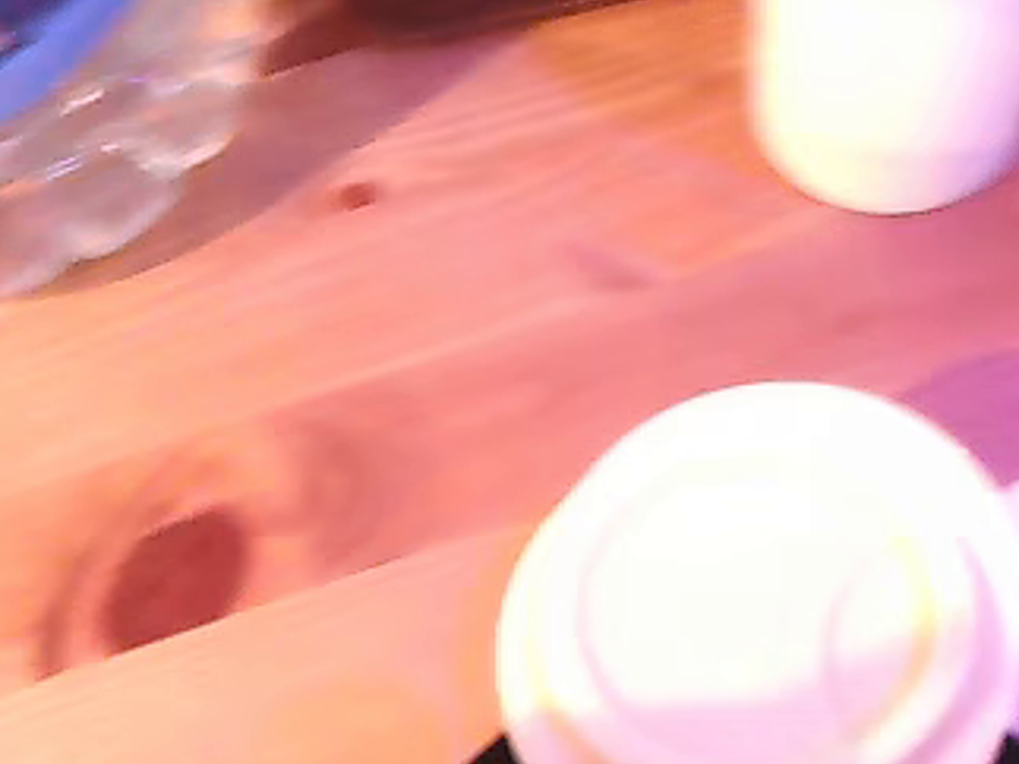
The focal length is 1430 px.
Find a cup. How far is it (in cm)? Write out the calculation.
Pixel: (765, 629)
Edge pixels: (554, 511), (988, 763)
Span in the image = √((988 - 554)² + (763 - 511)²) = 502 px
Physical span ≈ 3.3 cm
Depth = focal length · physical span / span in the image = 1430 · 3.3 / 502 = 9.4 cm
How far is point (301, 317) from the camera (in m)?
0.352
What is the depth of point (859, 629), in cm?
9.1
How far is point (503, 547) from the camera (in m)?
0.328
